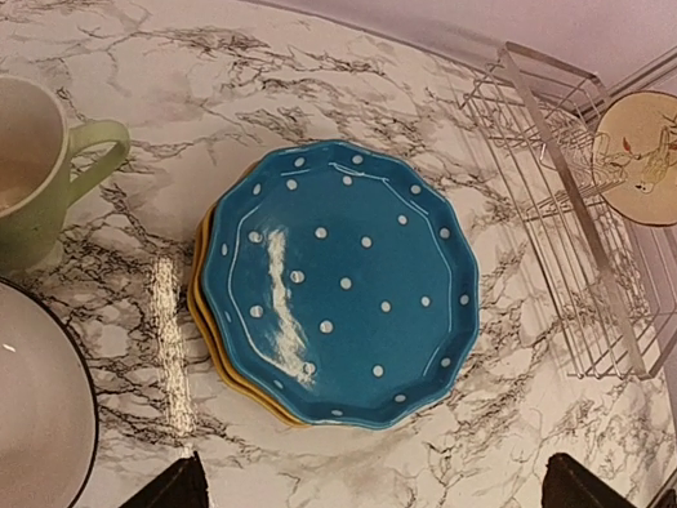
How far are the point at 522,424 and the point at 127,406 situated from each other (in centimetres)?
36.0

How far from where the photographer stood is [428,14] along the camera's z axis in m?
0.496

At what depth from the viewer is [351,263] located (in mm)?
297

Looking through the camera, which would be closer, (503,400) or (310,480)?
(310,480)

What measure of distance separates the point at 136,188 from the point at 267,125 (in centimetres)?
12.9

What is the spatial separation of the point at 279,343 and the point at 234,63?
258 millimetres

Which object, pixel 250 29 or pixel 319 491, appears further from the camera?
pixel 250 29

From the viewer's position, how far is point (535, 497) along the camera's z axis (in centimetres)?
36.5

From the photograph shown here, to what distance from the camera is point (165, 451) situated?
237mm

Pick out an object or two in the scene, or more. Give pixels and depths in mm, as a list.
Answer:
- mustard plate (197, 315): 257 mm

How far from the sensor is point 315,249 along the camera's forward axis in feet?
0.951

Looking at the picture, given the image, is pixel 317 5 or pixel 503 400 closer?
pixel 503 400

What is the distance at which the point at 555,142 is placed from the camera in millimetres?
391

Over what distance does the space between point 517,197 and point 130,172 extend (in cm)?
44.0

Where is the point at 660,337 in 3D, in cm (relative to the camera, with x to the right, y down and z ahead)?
(58.4, 15.2, 63.0)

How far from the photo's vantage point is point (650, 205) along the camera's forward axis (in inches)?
20.16

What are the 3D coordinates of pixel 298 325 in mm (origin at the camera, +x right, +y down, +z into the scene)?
(-25, 45, 269)

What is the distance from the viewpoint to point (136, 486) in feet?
0.722
